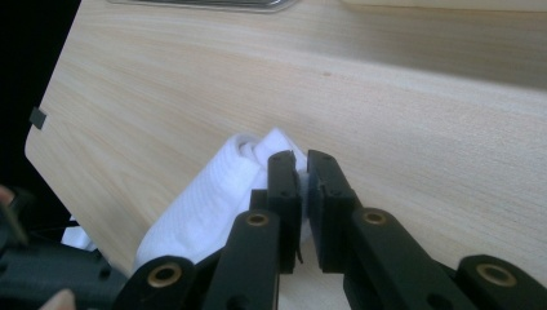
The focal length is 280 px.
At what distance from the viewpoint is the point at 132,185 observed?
0.227 metres

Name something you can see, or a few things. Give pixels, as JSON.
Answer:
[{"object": "cloth", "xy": [219, 194]}]

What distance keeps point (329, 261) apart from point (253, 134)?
11.1 cm

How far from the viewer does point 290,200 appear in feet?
0.241

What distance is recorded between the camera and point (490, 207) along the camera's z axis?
10.7 cm

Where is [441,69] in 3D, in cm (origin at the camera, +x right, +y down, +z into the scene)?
(7.6, -3.9, 12.6)

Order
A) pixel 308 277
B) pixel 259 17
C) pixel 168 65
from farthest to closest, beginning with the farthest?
pixel 168 65 → pixel 259 17 → pixel 308 277

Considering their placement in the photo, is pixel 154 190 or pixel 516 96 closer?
pixel 516 96

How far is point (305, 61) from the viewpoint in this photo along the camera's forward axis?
0.166 meters

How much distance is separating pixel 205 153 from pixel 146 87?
0.104 meters

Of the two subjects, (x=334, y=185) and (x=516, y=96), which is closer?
(x=334, y=185)

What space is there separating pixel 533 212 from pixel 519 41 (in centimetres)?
6.8

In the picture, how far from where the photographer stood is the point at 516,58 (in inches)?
4.42

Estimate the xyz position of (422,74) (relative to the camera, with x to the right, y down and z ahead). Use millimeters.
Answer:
(70, -37, 130)

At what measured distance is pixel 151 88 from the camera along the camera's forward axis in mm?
243

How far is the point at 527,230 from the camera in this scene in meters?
0.101

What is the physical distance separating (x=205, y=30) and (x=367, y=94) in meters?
0.145

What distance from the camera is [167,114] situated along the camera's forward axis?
8.82 inches
